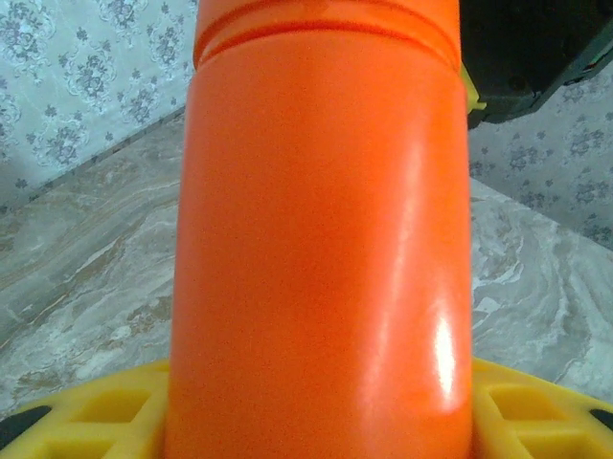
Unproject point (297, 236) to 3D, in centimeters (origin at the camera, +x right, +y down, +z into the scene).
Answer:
(-0.2, 0.1, 5.1)

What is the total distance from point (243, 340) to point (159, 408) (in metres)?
0.03

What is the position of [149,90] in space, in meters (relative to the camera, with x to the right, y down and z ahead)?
(-0.218, -0.189, 0.503)

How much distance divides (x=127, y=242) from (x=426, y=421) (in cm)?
41.5

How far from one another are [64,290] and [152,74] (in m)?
0.30

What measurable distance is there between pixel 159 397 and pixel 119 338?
32.2 cm

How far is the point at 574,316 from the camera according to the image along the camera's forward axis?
0.47m

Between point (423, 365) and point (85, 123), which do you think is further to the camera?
point (85, 123)

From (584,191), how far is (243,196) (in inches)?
28.02

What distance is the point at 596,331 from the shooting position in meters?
0.46

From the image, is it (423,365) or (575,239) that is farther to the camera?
(575,239)

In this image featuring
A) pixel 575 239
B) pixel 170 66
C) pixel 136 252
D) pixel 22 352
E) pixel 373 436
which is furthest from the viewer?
pixel 575 239

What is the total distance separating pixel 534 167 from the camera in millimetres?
616

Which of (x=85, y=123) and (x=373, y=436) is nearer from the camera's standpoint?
(x=373, y=436)

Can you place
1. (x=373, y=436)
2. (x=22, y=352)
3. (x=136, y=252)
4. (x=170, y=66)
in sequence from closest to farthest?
(x=373, y=436)
(x=22, y=352)
(x=136, y=252)
(x=170, y=66)

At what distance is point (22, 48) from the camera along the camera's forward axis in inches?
13.55

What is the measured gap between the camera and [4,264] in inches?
14.35

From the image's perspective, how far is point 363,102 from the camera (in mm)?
52

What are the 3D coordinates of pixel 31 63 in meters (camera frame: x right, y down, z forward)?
(-0.268, -0.160, 0.356)

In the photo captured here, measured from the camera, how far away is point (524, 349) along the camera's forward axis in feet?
1.39

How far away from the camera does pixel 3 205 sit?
40.3 centimetres

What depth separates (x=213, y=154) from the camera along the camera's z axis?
0.184 feet

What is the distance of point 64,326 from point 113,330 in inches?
1.68
